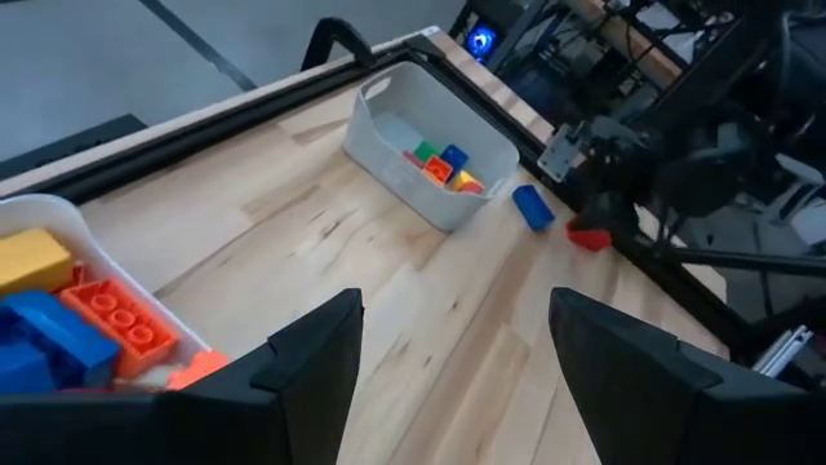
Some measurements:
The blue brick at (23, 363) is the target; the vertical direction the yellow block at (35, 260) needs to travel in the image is down.
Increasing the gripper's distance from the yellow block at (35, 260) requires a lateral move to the right.
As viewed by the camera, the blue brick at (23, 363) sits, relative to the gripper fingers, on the left.
